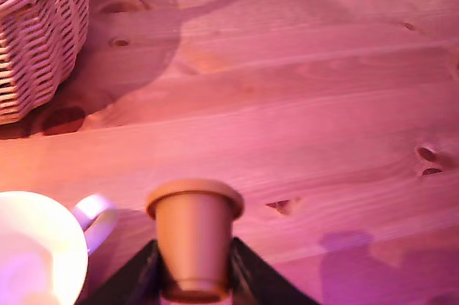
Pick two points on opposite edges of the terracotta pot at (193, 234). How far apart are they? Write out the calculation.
Physical size ≈ 3.3 cm
Opposite edges: (195, 179), (195, 302)
Size in pixels = 302 − 179 = 123 px
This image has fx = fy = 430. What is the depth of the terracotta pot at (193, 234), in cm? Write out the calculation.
Distance from the camera = focal length × physical size / size in pixels = 430 × 3.3 / 123 = 11.5 cm
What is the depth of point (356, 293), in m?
0.301
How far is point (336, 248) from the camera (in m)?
0.318
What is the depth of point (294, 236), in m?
0.321
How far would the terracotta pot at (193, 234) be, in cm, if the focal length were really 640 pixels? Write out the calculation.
Distance from the camera = focal length × physical size / size in pixels = 640 × 3.3 / 123 = 17.2 cm
